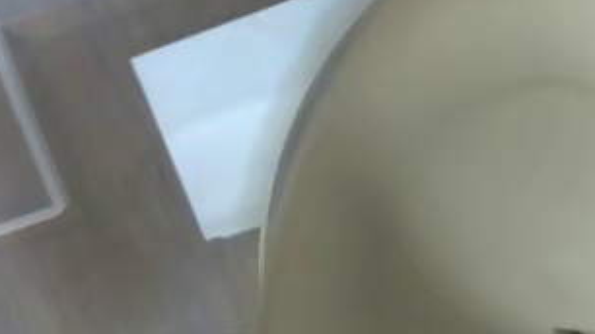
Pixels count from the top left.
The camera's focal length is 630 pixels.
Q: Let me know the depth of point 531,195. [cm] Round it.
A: approx. 21 cm
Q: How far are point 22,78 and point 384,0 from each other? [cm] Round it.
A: approx. 14 cm
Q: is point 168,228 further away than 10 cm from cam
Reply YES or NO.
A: YES
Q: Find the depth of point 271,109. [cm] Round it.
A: approx. 24 cm
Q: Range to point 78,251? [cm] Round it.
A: approx. 25 cm
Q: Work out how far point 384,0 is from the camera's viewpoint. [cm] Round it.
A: approx. 18 cm
